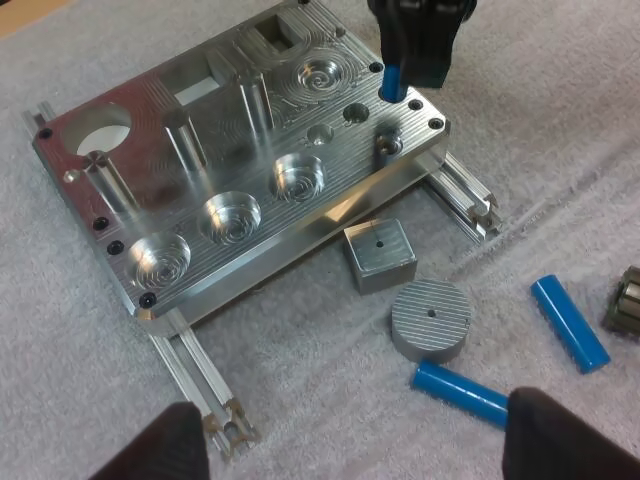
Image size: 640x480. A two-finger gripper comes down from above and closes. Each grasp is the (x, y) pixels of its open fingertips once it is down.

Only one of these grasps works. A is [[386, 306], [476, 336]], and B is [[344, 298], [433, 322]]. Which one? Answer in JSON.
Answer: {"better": "A", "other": "finger_hits_object"}

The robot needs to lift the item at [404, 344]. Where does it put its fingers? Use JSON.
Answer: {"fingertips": [[376, 362], [491, 321]]}

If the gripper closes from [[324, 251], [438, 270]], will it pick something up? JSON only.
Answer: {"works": false, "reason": "blocked"}

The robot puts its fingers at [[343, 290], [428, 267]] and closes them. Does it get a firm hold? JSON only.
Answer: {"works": true}

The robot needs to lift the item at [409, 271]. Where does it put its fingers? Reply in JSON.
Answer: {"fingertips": [[325, 289], [432, 239]]}

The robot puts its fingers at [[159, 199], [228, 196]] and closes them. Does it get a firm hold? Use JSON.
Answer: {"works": false, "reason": "misses"}

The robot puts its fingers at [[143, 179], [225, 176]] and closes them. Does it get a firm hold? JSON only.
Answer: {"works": false, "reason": "slips"}

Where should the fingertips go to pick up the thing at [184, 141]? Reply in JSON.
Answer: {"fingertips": [[160, 160], [216, 139]]}

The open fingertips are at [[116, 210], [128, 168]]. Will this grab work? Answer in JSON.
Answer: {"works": true}

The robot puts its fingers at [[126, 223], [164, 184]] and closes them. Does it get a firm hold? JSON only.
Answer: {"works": false, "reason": "misses"}

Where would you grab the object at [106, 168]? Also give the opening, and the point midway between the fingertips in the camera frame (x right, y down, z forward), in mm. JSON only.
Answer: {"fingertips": [[85, 204], [140, 173]], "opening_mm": 39, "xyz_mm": [-139, -39, 389]}

